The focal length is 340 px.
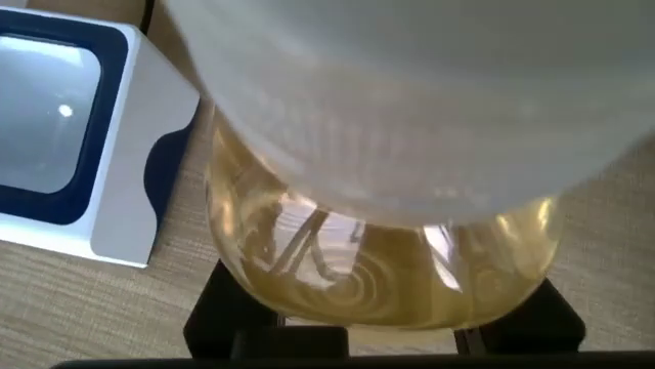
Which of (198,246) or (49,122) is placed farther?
(198,246)

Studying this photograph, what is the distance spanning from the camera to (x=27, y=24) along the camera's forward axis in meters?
0.141

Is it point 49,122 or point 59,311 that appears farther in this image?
point 59,311

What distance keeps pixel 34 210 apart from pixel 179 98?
0.082 meters

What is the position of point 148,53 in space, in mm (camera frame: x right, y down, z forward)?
(-82, -59, 152)

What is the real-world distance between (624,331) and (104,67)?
27.3 cm

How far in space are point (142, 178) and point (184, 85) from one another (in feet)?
0.185

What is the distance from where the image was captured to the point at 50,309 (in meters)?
0.175

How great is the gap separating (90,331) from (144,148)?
3.96 inches

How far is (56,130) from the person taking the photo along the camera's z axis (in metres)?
0.137

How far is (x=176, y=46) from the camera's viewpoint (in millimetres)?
207

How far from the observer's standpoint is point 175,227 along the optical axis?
0.605 ft

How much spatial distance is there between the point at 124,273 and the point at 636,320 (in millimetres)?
264

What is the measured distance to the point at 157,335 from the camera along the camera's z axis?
170 mm

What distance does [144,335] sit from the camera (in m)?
0.170

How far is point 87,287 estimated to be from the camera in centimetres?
17.8

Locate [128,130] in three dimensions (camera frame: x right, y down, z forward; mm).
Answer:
(-89, -24, 150)

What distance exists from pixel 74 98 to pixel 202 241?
8.8cm

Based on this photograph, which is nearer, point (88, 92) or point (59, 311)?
point (88, 92)

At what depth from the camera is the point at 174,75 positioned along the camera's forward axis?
173 millimetres

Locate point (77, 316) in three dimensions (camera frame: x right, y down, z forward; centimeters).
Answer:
(-13.1, 7.0, 17.4)
